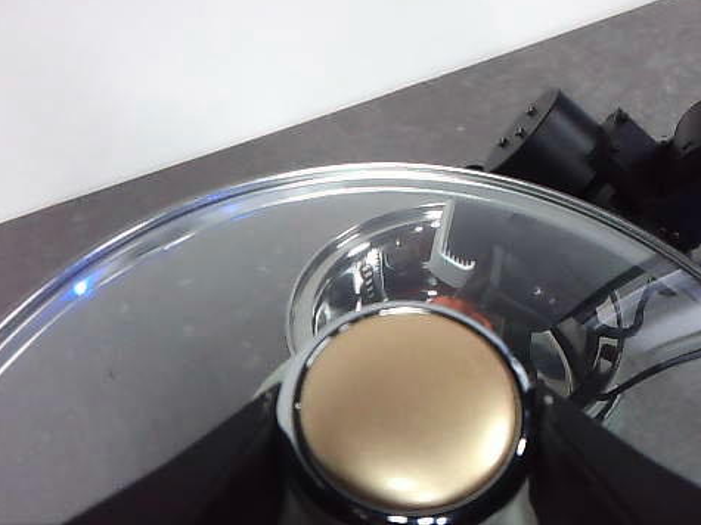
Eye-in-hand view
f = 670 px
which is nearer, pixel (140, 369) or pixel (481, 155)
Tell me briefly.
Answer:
Closer: pixel (140, 369)
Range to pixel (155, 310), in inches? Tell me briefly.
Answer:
The depth is 7.2in.
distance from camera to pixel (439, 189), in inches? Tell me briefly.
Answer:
It's roughly 8.1in from the lens.
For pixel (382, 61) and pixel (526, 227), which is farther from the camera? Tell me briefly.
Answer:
Looks like pixel (382, 61).
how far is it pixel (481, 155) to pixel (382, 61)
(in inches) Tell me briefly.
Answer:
Estimated: 8.5in.
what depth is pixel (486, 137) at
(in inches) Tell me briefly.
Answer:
34.2in, roughly.
